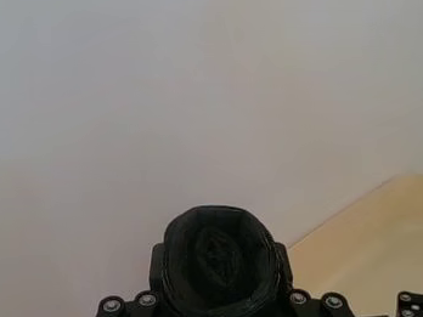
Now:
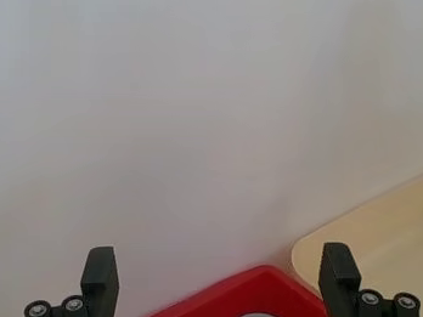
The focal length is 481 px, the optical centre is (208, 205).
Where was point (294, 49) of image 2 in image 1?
[224, 77]
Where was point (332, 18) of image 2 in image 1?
[262, 41]
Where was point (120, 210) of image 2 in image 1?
[45, 276]
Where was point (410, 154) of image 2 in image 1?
[365, 168]
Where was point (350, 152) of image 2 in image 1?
[300, 175]
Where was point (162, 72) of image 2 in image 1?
[72, 122]
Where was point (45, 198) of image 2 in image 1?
out of view
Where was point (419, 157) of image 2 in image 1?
[375, 169]
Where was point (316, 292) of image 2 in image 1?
out of view
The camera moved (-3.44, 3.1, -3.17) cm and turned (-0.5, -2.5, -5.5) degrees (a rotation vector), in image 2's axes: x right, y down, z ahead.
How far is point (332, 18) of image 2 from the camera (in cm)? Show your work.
In image 1: (262, 41)
Lens distortion: small
With the camera's turn undone = (262, 41) rotated by (0.5, 2.5, 5.5) degrees = (299, 42)
Parallax in x = 299 - 332 = -33 px
Pixels from centre = 299 - 208 = 91 px
Depth = (focal length * move right - pixels from centre * move ahead) / parallax = (481 * (-3.44) - 91 * (-3.17)) / (-33) = (-1654.64 - (-288.47)) / (-33) = -1366.17 / (-33) = 41.4 cm
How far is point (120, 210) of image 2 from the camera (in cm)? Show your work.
In image 1: (45, 276)
Lens distortion: small
With the camera's turn undone = (45, 276) rotated by (0.5, 2.5, 5.5) degrees = (62, 256)
Parallax in x = 62 - 120 = -58 px
Pixels from centre = 62 - 208 = -146 px
Depth = (focal length * move right - pixels from centre * move ahead) / parallax = (481 * (-3.44) - (-146) * (-3.17)) / (-58) = (-1654.64 - 462.82) / (-58) = -2117.46 / (-58) = 36.5 cm
